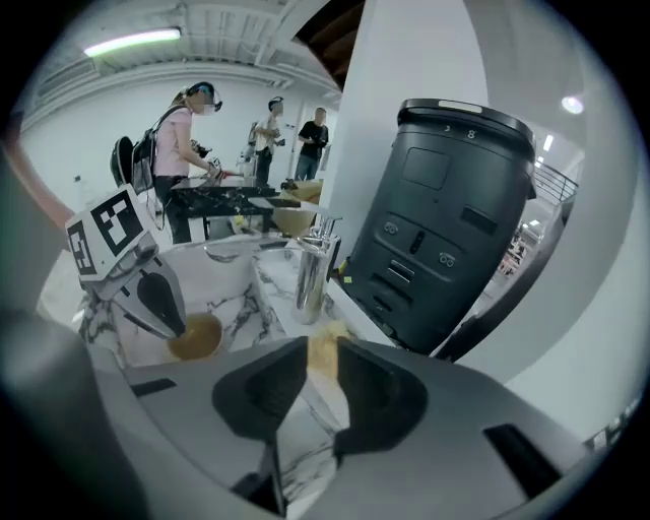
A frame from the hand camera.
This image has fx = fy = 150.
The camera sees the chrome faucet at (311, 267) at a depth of 7.2 inches.
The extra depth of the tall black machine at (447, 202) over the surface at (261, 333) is 2.1 inches.
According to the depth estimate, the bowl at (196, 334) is 10.2 inches from the camera.
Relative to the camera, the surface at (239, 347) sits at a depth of 11.0 inches.
